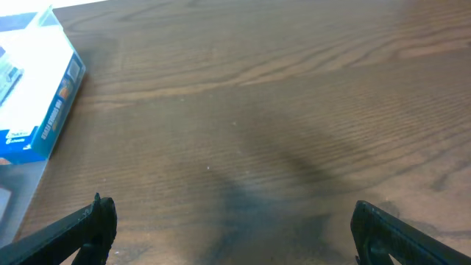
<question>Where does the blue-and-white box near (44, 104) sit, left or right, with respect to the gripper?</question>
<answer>left</answer>
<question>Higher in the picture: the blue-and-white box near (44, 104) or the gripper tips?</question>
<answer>the blue-and-white box near (44, 104)</answer>
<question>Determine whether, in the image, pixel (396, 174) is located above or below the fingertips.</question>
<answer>above</answer>
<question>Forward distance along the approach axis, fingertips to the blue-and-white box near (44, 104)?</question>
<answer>7.6 inches</answer>
